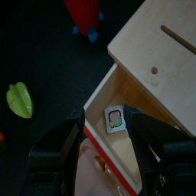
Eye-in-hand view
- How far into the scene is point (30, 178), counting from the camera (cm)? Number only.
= 6.9
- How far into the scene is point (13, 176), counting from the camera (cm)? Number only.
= 25.9
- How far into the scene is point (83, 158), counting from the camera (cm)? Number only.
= 24.5
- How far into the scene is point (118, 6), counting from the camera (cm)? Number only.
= 34.8
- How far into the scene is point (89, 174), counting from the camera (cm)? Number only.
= 23.5
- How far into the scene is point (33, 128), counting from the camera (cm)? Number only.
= 28.3
